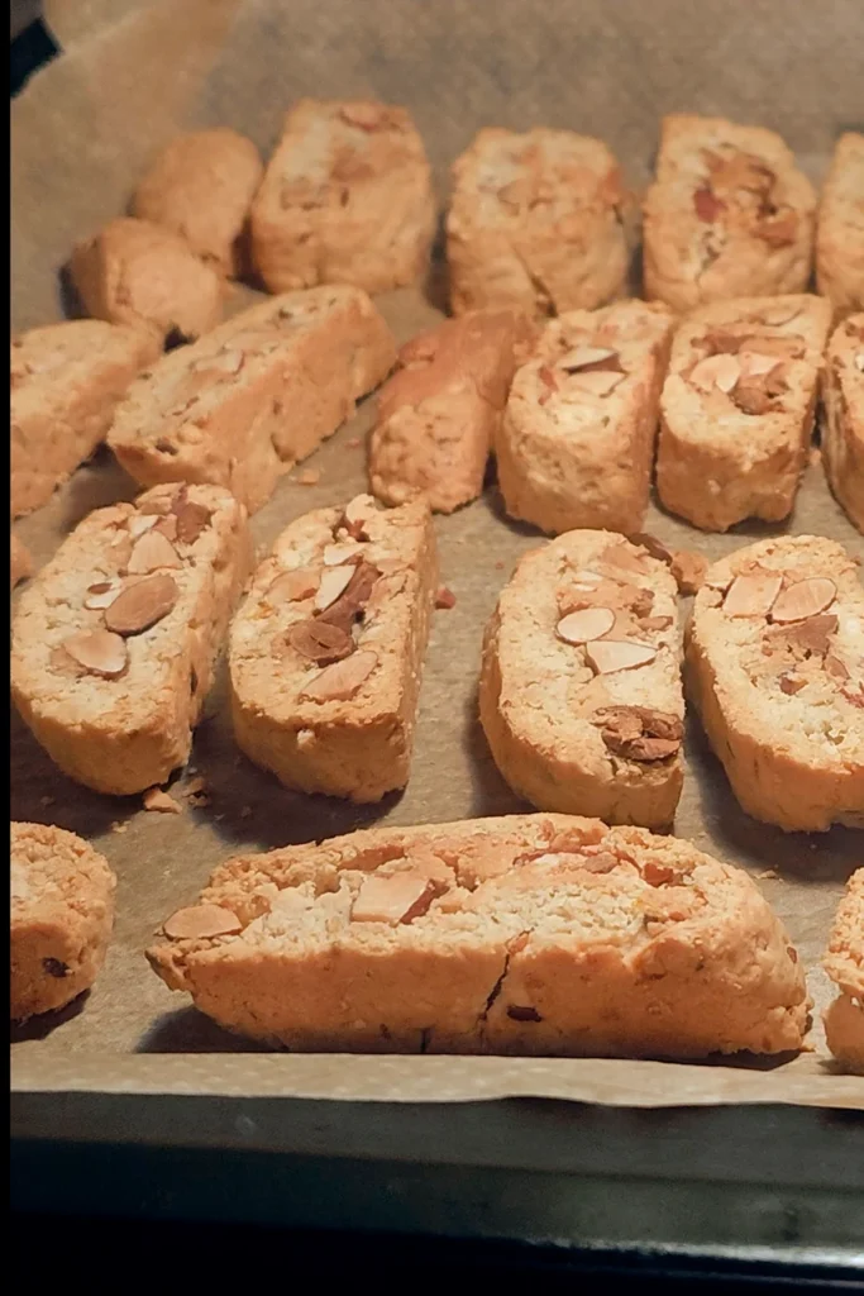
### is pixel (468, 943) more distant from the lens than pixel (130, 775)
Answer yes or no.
No

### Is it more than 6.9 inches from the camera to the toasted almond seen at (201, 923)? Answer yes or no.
Yes

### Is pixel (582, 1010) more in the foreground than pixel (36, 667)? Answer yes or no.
Yes

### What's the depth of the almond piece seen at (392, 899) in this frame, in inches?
13.7 inches

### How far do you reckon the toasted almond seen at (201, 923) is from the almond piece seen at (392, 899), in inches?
1.4 inches

